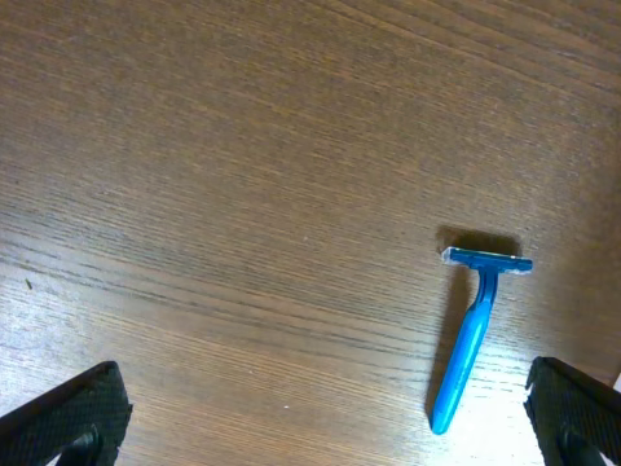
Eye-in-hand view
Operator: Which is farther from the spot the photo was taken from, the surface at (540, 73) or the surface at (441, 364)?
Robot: the surface at (441, 364)
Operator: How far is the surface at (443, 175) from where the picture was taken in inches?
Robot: 8 inches
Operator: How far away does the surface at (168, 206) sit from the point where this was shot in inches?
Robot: 8 inches
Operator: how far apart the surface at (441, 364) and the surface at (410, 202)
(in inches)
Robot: 4 inches
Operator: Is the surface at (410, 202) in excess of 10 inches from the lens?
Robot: no
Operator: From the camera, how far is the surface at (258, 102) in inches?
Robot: 8 inches
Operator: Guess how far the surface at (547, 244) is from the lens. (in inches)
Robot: 8 inches
